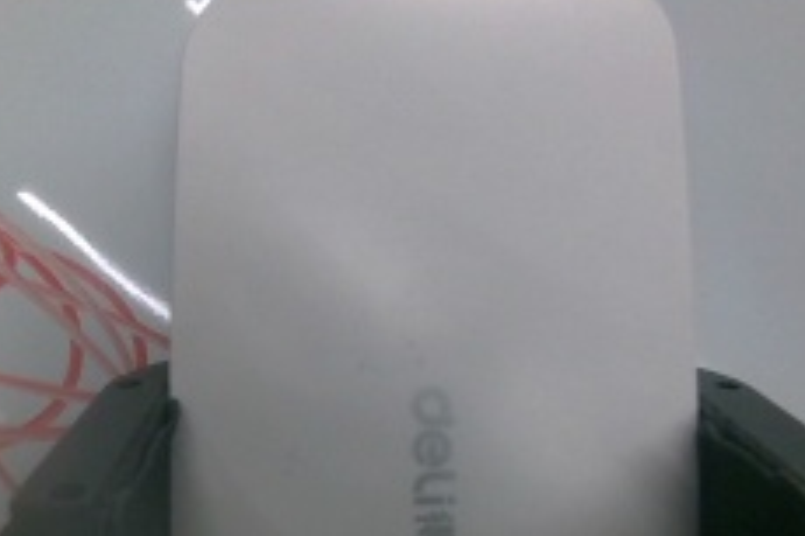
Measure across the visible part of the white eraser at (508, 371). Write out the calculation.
Actual size ~ 5.8 cm
Edge pixels: (173, 371), (694, 371)
Size in pixels = 694 - 173 = 521 px
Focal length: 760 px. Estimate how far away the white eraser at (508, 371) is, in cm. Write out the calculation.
Depth = focal length * actual size / size in pixels = 760 * 5.8 / 521 = 8.5 cm
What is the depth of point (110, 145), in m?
0.122
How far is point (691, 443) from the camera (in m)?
0.084
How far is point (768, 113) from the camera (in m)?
0.130
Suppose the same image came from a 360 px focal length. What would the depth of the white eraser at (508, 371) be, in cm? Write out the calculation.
Depth = focal length * actual size / size in pixels = 360 * 5.8 / 521 = 4.0 cm
